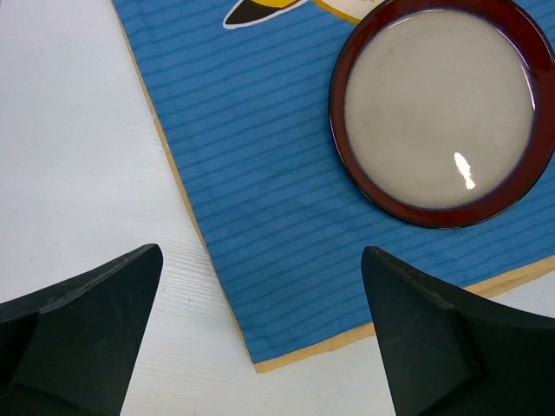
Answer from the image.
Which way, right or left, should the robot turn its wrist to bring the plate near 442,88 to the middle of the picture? right
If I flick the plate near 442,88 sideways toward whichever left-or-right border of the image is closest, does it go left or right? right
